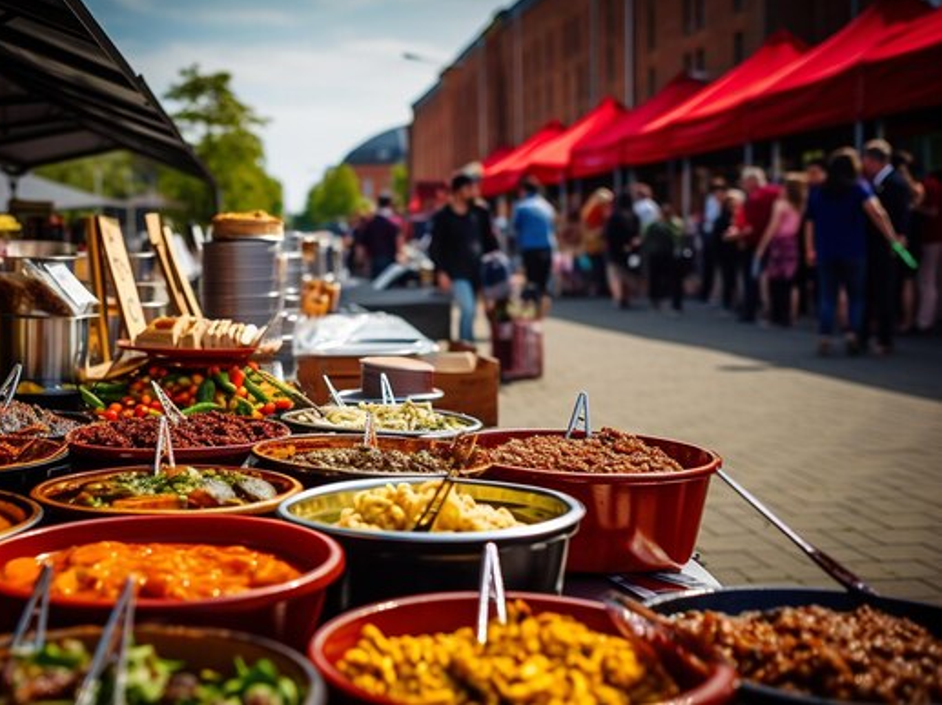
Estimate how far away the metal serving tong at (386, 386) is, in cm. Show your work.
Opposite edges: (385, 373), (388, 405)
Physical size ≈ 10.4 cm
Size in pixels = √((388 - 385)² + (405 - 373)²) = 32 px
Focal length ≈ 1050 px
Distance from the camera = focal length × physical size / size in pixels = 1050 × 10.4 / 32 = 341.2 cm
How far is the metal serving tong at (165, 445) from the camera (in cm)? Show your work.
Opposite edges: (163, 415), (163, 471)
Physical size ≈ 12.0 cm
Size in pixels = 471 - 415 = 56 px
Distance from the camera = focal length × physical size / size in pixels = 1050 × 12.0 / 56 = 225.0 cm
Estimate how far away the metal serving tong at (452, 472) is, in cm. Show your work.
Opposite edges: (471, 435), (425, 531)
Physical size ≈ 19.7 cm
Size in pixels = √((471 - 425)² + (531 - 435)²) = 106 px
Distance from the camera = focal length × physical size / size in pixels = 1050 × 19.7 / 106 = 195.1 cm
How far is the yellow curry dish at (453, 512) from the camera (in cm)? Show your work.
Opposite edges: (337, 518), (525, 524)
Physical size ≈ 33.5 cm
Size in pixels = √((525 - 337)² + (524 - 518)²) = 188 px
Distance from the camera = focal length × physical size / size in pixels = 1050 × 33.5 / 188 = 187.1 cm
